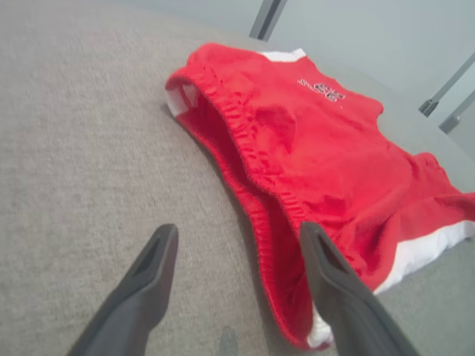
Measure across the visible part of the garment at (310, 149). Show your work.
Real size ≈ 23.9 cm
Endpoints: (241, 49), (400, 279)
Size in the image = sqrt((400 - 241)^2 + (279 - 49)^2) = 280 px
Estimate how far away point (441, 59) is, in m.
1.120
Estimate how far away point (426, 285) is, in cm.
24.8
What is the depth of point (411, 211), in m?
0.258
